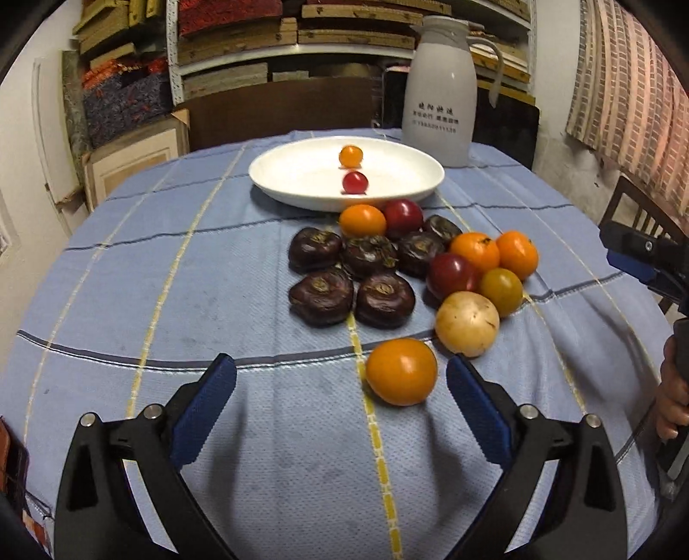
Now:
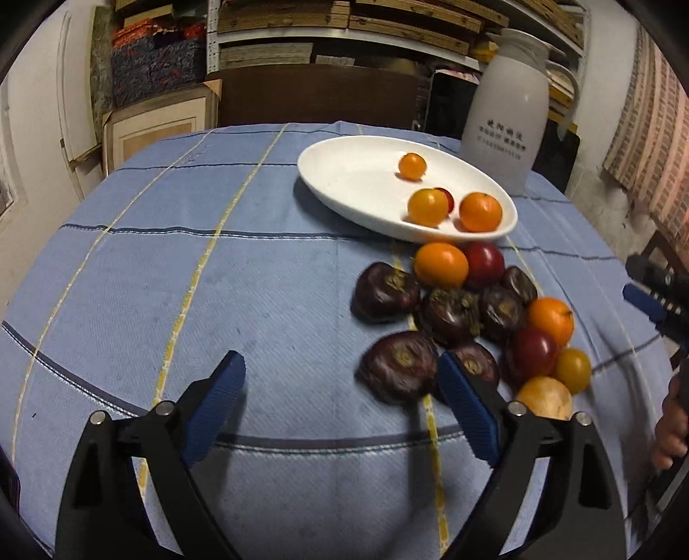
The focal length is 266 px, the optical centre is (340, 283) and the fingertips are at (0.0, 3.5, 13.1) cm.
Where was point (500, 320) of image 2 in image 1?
[415, 254]
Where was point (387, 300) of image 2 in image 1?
[310, 250]
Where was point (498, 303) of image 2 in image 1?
[415, 242]
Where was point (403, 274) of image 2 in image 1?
[329, 233]
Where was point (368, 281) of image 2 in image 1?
[296, 240]
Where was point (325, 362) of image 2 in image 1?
[267, 302]
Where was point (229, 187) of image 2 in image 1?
[200, 199]
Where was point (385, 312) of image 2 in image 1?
[312, 260]
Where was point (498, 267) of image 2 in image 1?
[416, 216]
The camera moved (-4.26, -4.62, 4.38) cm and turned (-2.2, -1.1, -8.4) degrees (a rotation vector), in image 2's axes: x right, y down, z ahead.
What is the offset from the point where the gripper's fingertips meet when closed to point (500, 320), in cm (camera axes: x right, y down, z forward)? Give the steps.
Match in image 1: (415, 254)
Lens distortion: too large to triangulate
Estimated depth ≈ 15.7 cm
Right of the camera ≈ 10.9 cm
Down from the camera ≈ 2.5 cm
Offset = (right, down, depth) - fingertips = (10.9, 2.5, 15.7) - (0.0, 3.5, 13.1) = (10.9, -1.0, 2.6) cm
Would the fingertips close on that exact spot? no
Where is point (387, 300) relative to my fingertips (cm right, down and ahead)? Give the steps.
Match in image 1: (310, 250)
Lens distortion: small
Corrected for the turn = (310, 250) rotated by (2.2, 1.1, 8.4) degrees = (321, 236)
Shift in x = 321 - 387 = -66 px
Pixels from centre = 321 - 340 = -19 px
Depth = (focal length × move right - pixels from centre × move ahead) / shift = (266 × (-4.26) - (-19) × 4.38) / (-66) = (-1133.16 - (-83.22)) / (-66) = -1049.94 / (-66) = 15.9 cm
Right of the camera = (x - centre x) × depth / focal length = (387 - 340) × 15.9 / 266 = 2.8 cm
Down from the camera = (y - centre y) × depth / focal length = (300 - 283) × 15.9 / 266 = 1.0 cm
Offset = (right, down, depth) - fingertips = (2.8, 1.0, 15.9) - (0.0, 3.5, 13.1) = (2.8, -2.5, 2.8) cm
Would the fingertips close on that exact spot? no
